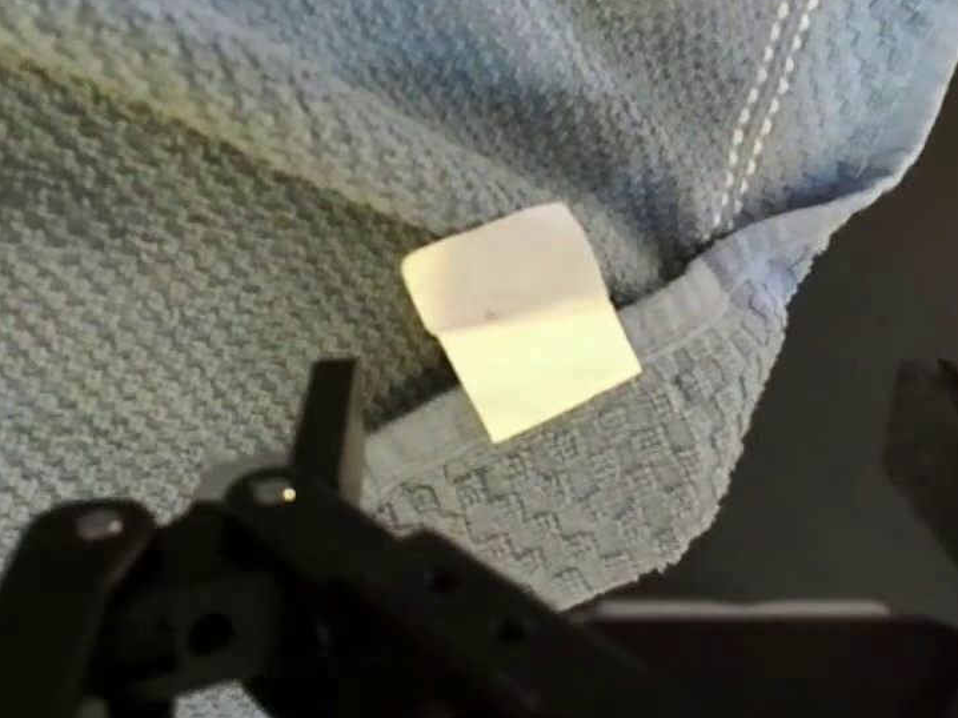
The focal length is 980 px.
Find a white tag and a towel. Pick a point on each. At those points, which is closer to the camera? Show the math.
White tag: at (506, 287), depth ≈ 20.3 cm
Towel: at (63, 89), depth ≈ 16.0 cm
Comparison: 16.0 < 20.3
Closer: towel
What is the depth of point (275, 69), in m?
0.171
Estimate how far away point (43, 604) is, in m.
0.094
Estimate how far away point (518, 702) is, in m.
0.075
